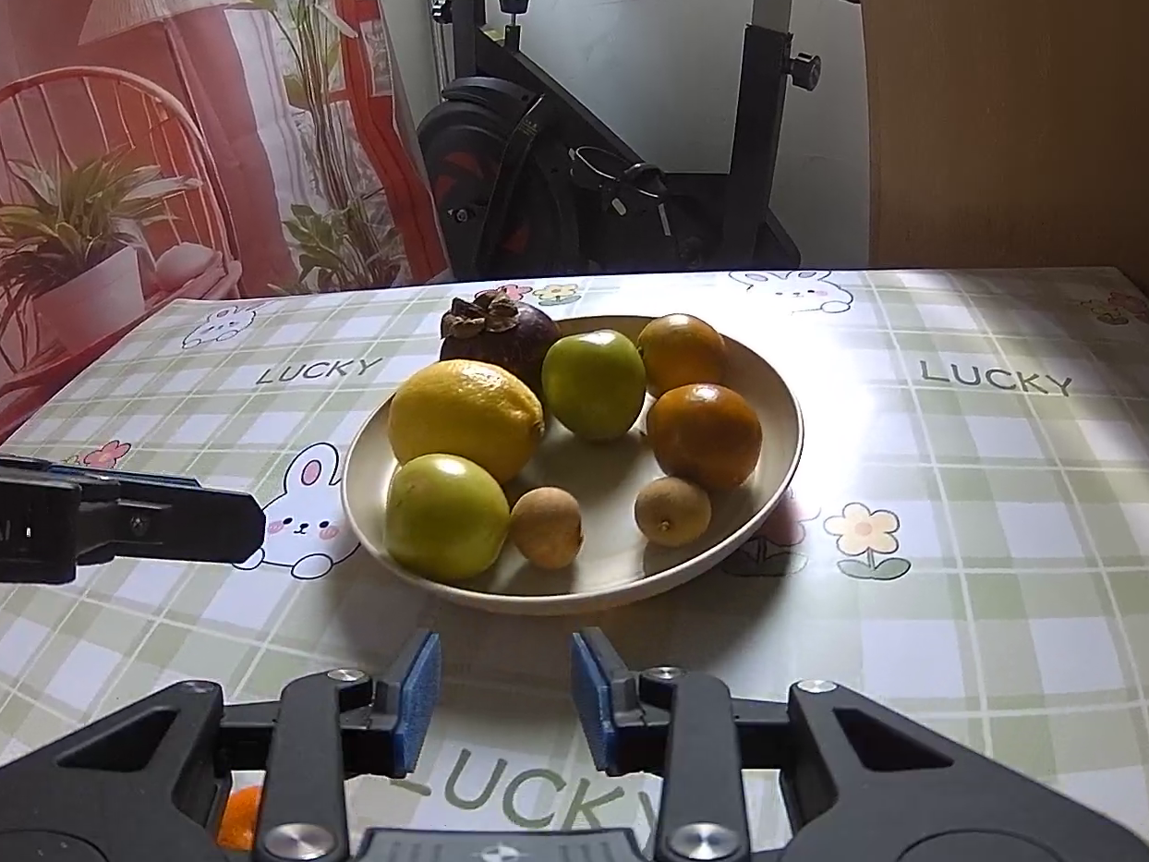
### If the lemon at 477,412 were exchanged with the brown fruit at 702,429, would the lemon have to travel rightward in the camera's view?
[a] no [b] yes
[b]

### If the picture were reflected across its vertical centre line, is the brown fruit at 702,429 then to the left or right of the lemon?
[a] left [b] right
[a]

